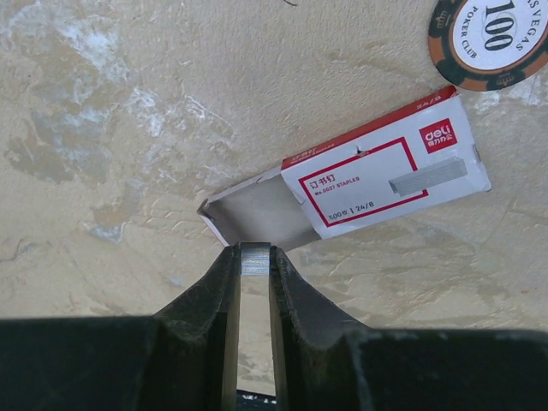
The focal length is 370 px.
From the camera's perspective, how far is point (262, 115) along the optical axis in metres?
0.150

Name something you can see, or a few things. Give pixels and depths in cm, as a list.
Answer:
- red-and-white staple box (377, 175): 14.3 cm

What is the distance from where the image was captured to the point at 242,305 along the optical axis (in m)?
0.218

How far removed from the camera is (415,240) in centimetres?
17.1

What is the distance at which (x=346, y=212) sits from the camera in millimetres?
155

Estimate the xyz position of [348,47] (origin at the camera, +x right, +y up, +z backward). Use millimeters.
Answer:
(26, 55, -131)

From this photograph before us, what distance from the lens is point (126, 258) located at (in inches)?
8.43

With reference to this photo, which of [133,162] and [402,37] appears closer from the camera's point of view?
[402,37]

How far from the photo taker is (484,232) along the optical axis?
0.162m

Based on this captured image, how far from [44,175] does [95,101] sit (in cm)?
6.0

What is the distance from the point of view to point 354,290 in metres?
0.195

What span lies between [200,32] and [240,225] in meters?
0.087

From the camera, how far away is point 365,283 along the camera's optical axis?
0.627 feet

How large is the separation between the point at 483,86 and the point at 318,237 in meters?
0.088

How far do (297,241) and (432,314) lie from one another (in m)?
0.082

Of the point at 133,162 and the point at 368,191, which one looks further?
the point at 133,162

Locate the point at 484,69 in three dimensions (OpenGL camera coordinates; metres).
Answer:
(0.069, 0.045, -0.125)

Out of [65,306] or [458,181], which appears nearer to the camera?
[458,181]
